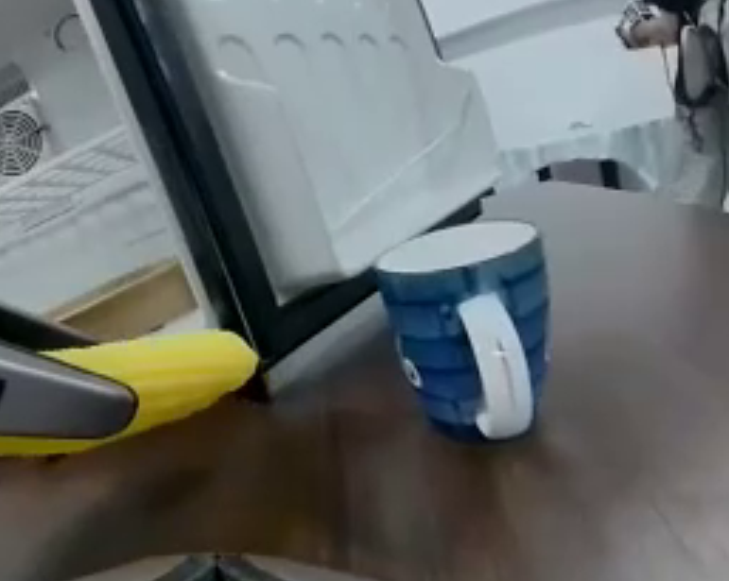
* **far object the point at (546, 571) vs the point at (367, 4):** The point at (367, 4)
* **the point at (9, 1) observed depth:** 35 centimetres
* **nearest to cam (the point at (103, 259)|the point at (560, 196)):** The point at (103, 259)
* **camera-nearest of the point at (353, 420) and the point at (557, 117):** The point at (353, 420)
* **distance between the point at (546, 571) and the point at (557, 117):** 278 centimetres
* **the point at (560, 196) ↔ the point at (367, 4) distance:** 42 centimetres
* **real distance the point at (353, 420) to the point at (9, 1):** 59 centimetres
